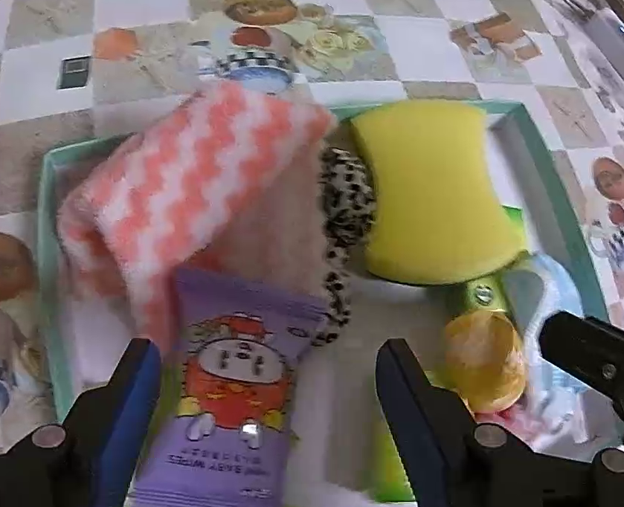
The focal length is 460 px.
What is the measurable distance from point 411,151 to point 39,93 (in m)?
0.224

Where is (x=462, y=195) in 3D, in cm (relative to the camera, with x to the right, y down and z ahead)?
(7.5, -2.8, 21.7)

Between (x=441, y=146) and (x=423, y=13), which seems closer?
(x=441, y=146)

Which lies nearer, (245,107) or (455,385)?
(245,107)

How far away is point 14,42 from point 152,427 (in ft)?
0.876

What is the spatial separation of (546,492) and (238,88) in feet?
0.513

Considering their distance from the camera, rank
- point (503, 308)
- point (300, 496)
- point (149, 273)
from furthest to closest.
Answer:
point (503, 308)
point (300, 496)
point (149, 273)

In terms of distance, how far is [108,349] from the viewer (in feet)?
0.653

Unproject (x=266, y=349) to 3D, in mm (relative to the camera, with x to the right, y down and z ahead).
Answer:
(-18, 38, 178)

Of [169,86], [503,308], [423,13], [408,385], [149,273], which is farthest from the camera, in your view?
[423,13]

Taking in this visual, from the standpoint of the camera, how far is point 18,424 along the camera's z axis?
0.587 ft

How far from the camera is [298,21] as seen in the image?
0.961 ft

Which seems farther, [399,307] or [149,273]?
[399,307]

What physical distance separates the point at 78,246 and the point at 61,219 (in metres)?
0.014

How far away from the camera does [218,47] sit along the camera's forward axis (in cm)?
27.1

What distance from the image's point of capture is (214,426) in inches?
6.47

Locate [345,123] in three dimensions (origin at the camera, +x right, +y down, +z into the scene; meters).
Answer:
(0.020, -0.072, 0.248)

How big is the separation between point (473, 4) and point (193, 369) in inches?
14.72

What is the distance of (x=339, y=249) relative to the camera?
0.711ft

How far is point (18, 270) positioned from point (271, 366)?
5.61 inches

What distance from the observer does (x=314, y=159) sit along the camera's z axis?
0.196 metres

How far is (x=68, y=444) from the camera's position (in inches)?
2.81

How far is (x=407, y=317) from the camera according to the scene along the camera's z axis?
0.787 ft
